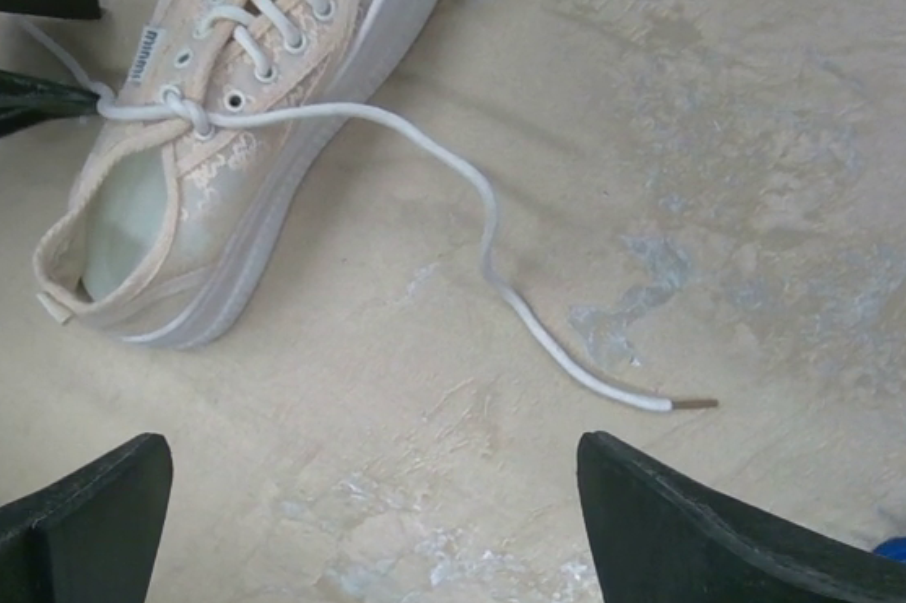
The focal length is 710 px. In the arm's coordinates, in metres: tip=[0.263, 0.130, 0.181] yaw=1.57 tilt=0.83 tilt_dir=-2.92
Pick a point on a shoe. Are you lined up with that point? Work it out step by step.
Shoe: at (272, 47)
Spot straight below the gripper: (470, 372)
Error right in the image ≈ -0.068 m
Error up in the image ≈ 0.127 m
Image right, in the arm's axes = (cos(yaw), sin(yaw)) = (cos(1.57), sin(1.57)) = (0.001, 1.000)
Image up, in the arm's axes = (-sin(yaw), cos(yaw)) = (-1.000, 0.001)
Move = error right · image right + error up · image up = -0.068 · (0.001, 1.000) + 0.127 · (-1.000, 0.001) = (-0.127, -0.068) m
New position = tip + move = (0.263, 0.130) + (-0.127, -0.068) = (0.136, 0.062) m
Length of the move = √((-0.127)² + (-0.068)²) = 0.144 m
Lined up (within 0.02 m)? 0.144 ≥ 0.02, so no
